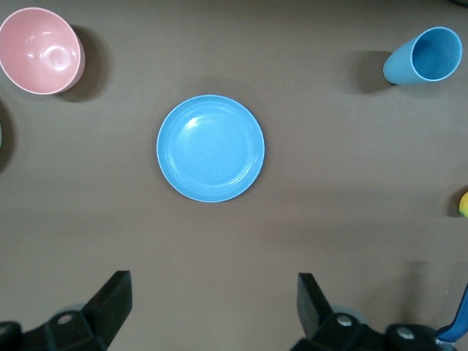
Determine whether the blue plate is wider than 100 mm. Yes
